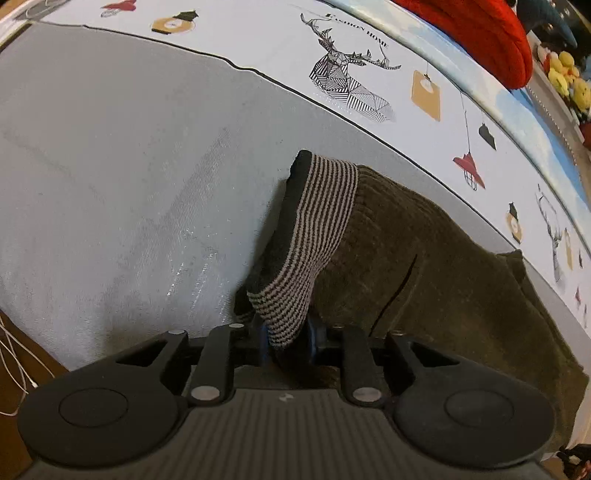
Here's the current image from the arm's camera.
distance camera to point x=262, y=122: 24.7 centimetres
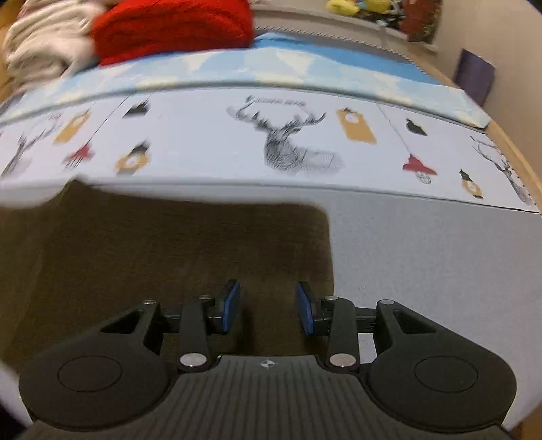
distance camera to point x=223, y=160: 34.4 centimetres
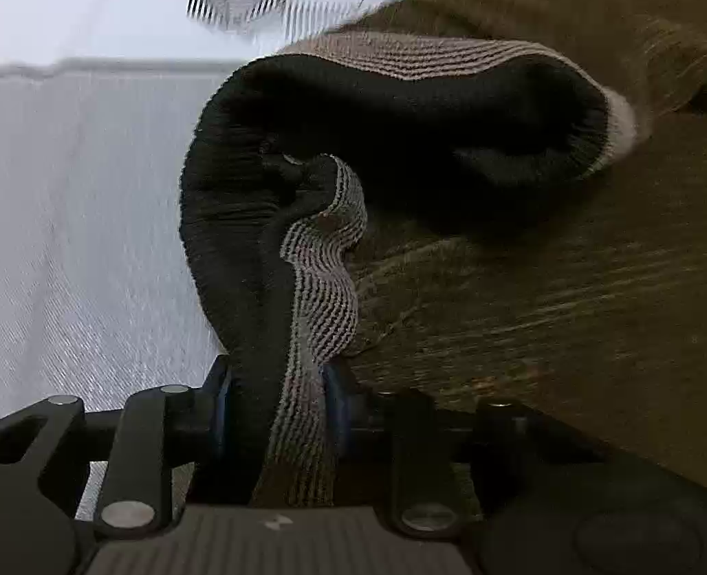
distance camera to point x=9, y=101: 23.5 centimetres
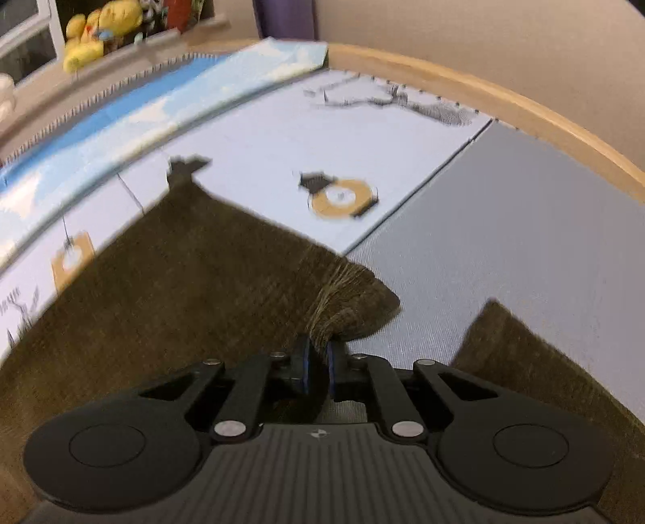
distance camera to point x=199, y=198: 22.0 centimetres
